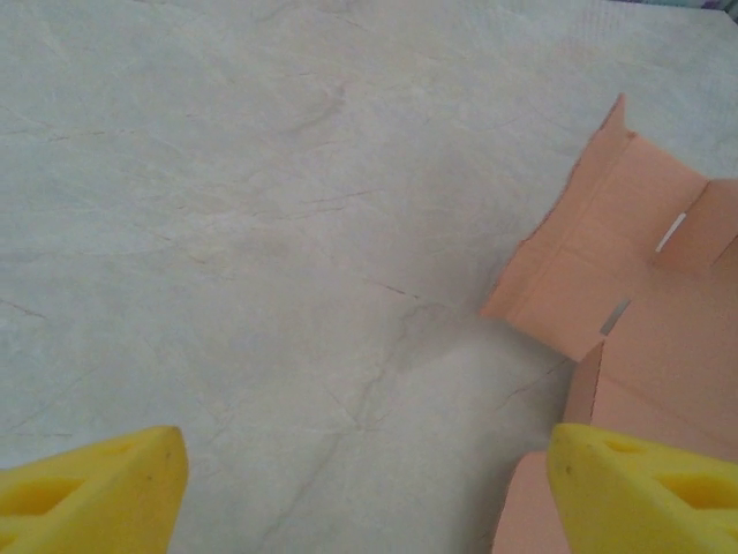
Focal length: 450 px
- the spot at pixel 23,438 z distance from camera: 15.1 cm
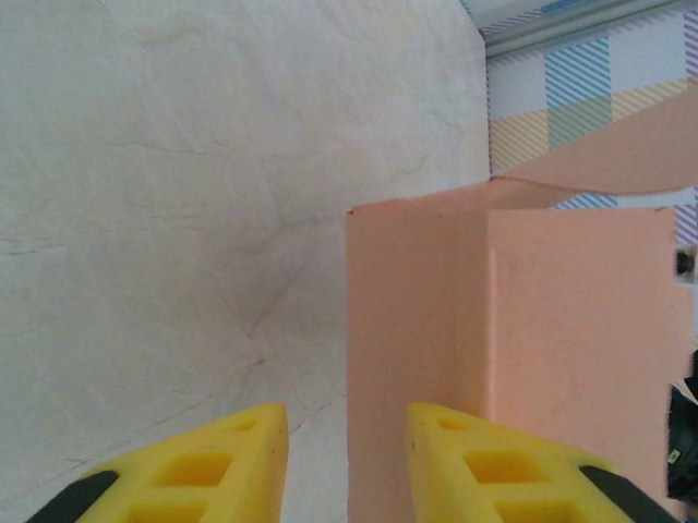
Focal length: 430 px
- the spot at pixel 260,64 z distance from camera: 24.7 cm
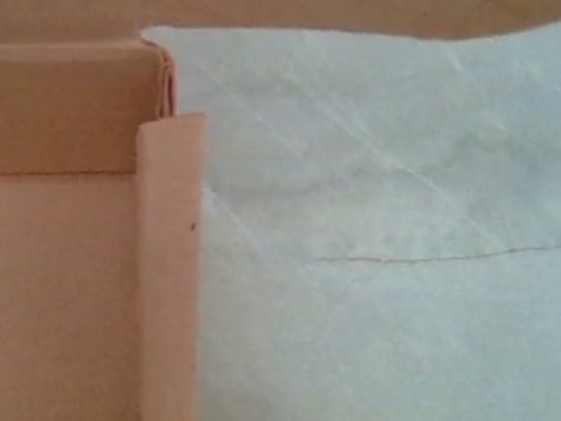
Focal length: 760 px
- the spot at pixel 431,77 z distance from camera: 12.6 cm
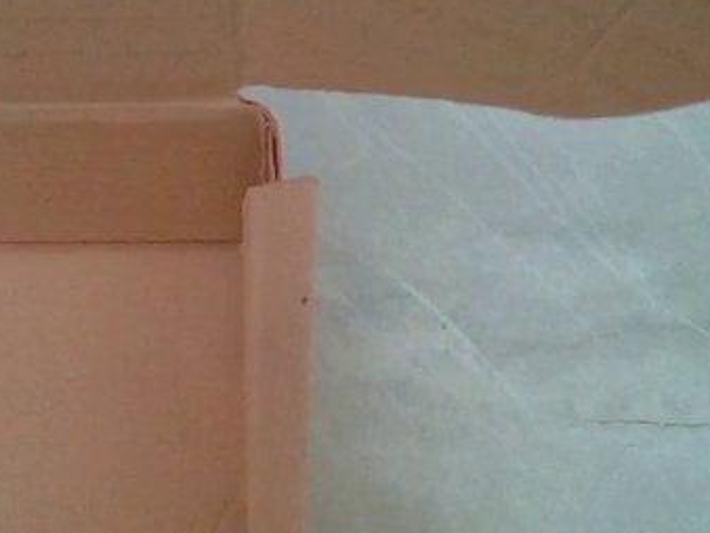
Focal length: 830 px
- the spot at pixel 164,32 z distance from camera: 7.4 cm
